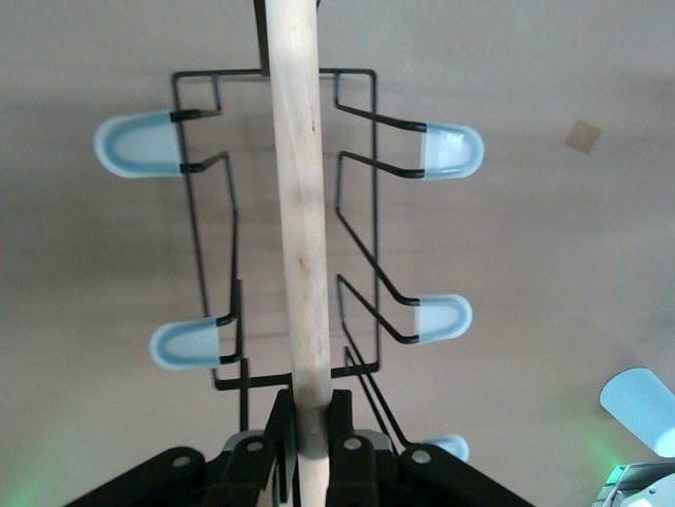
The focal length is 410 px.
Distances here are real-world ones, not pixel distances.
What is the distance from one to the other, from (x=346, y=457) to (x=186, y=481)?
0.04 meters

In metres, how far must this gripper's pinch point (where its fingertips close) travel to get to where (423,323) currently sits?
0.06

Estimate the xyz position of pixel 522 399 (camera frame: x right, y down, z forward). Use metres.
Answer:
(0.231, 0.180, 0.516)

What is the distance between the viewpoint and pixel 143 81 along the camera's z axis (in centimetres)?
29.5

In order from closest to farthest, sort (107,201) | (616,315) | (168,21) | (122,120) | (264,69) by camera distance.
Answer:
(122,120) → (264,69) → (168,21) → (107,201) → (616,315)

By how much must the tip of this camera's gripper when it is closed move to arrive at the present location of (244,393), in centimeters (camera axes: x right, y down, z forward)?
(-7.4, 5.7, 19.4)

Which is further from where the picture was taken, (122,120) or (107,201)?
(107,201)

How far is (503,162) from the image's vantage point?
14.39 inches

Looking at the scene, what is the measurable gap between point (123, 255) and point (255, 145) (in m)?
0.15

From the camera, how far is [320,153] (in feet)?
0.38

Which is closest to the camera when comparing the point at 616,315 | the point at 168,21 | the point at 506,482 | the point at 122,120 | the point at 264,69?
the point at 122,120

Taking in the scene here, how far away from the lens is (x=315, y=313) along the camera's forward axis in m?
0.13

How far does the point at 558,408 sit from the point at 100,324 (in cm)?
55.2

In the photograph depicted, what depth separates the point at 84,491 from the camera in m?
0.47

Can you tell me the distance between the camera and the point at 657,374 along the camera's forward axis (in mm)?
536

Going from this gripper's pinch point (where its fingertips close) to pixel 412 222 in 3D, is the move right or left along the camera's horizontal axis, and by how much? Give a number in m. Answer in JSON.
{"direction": "right", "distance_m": 0.077}

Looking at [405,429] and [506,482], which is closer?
[405,429]

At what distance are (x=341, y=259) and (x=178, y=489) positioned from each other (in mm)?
288

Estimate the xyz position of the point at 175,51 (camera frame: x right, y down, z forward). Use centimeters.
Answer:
(-11.8, -14.8, 28.9)

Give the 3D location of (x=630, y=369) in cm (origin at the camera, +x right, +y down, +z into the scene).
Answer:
(37.4, 14.3, 52.3)

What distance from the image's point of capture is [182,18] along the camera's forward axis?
281mm

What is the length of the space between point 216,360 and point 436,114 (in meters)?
0.27

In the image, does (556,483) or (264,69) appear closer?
(264,69)

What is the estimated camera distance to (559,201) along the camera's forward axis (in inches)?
15.46

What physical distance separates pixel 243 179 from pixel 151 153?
212mm

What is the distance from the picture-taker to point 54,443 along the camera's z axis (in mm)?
433

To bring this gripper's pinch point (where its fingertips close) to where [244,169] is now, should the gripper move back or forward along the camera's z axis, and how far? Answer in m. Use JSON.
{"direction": "forward", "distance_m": 0.170}
